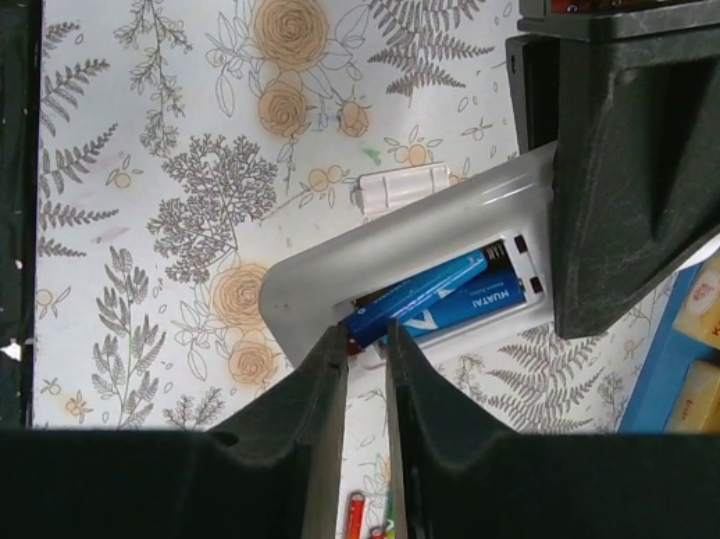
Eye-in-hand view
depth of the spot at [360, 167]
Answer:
Maybe 31.4 centimetres.
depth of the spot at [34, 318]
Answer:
Maybe 28.4 centimetres.
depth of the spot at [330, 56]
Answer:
Maybe 29.3 centimetres.
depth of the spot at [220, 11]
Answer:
Maybe 27.2 centimetres.
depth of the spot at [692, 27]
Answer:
Maybe 9.6 centimetres.
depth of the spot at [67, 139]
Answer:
Maybe 26.7 centimetres.
